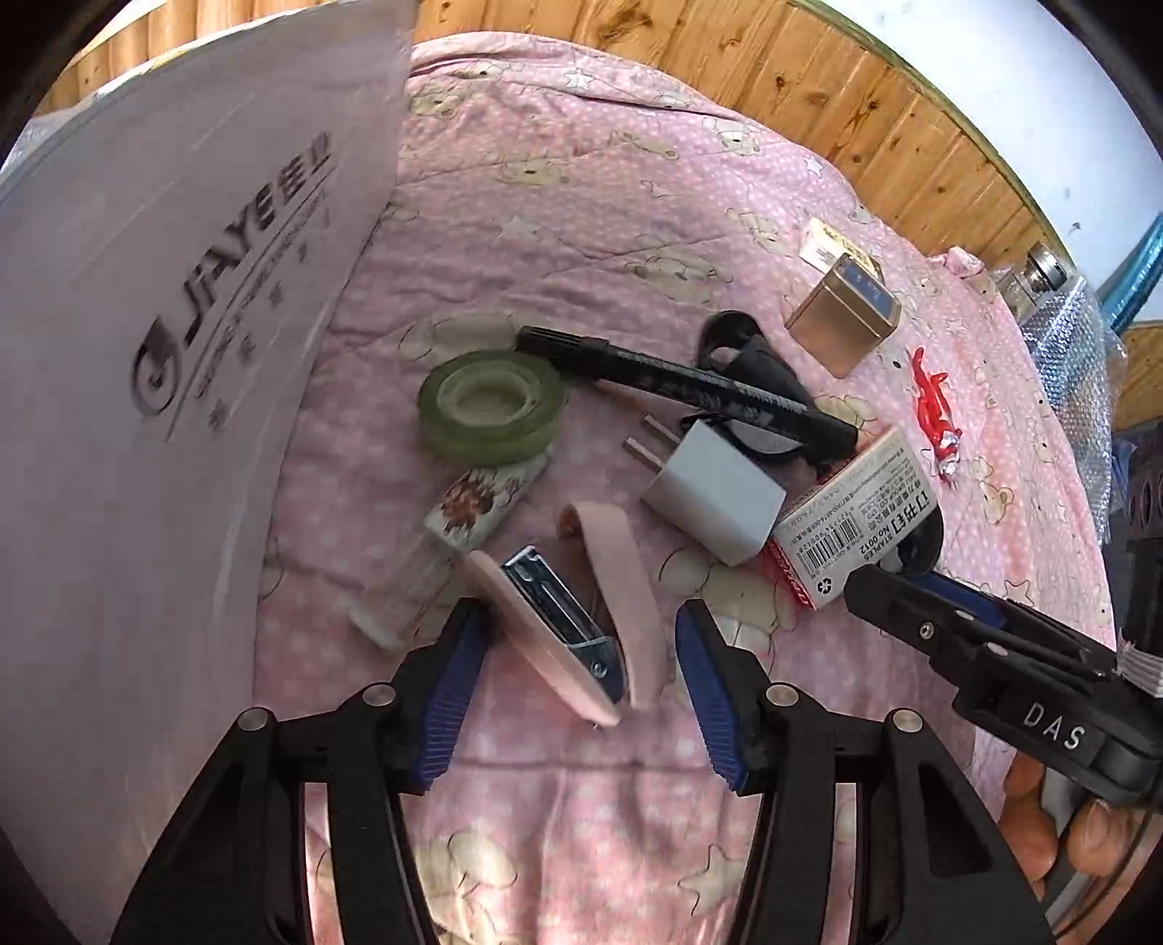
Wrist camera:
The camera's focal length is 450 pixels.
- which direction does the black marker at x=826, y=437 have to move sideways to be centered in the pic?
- Left
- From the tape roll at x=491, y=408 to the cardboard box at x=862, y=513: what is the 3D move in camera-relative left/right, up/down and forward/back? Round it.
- Right: 5 inches, down: 1 inch, back: 0 inches
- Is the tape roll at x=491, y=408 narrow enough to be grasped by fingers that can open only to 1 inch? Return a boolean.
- False
